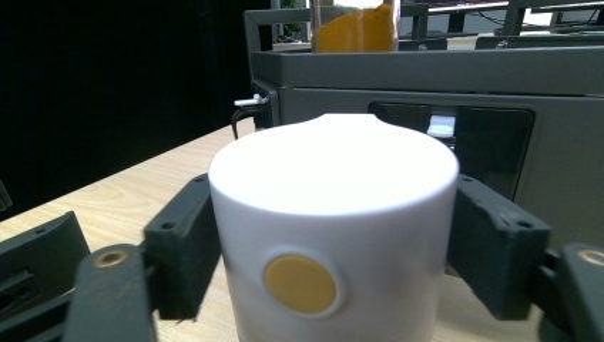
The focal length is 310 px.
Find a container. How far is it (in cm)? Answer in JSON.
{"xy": [353, 24], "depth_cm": 18.0}
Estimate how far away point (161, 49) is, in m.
1.374
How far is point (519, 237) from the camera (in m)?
0.065
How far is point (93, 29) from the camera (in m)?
1.124
